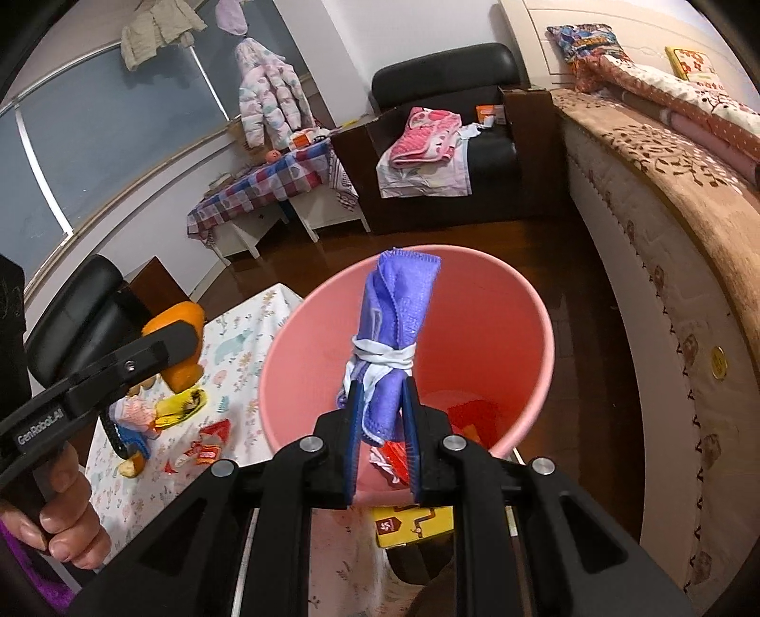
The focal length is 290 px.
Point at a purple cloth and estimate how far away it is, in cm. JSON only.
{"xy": [399, 303], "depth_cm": 13.5}
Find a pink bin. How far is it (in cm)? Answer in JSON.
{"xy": [531, 332], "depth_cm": 18.3}
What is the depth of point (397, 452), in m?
0.298
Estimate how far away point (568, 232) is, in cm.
92.5
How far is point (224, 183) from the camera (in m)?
1.663
